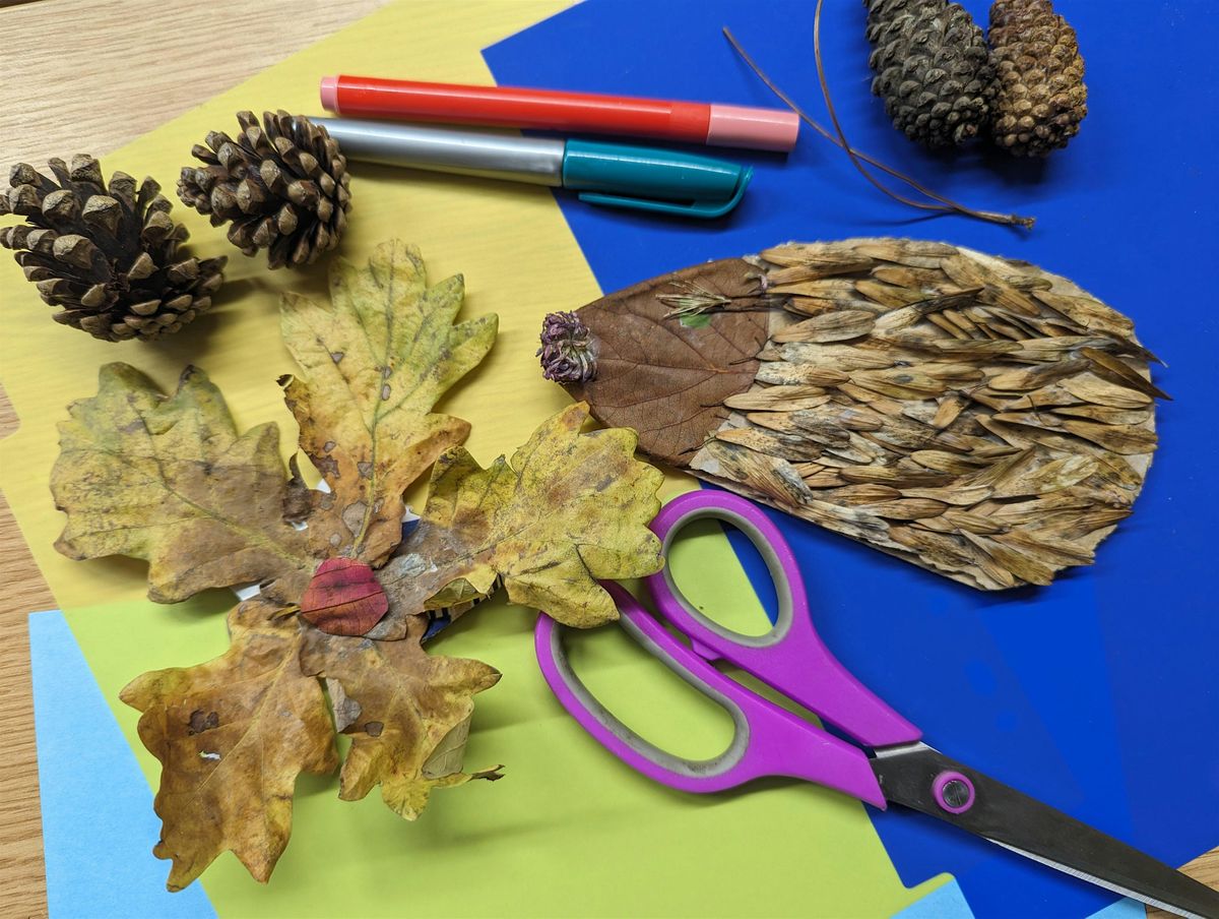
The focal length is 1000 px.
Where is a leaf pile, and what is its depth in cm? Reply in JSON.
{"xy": [339, 558], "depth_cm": 29.3}
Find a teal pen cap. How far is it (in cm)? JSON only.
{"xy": [653, 180], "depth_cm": 31.9}
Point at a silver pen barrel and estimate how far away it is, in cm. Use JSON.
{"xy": [449, 150], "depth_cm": 32.0}
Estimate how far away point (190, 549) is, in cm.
29.4
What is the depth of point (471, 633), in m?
0.308
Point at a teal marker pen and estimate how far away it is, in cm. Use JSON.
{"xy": [555, 165], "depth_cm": 32.1}
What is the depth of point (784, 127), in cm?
32.1
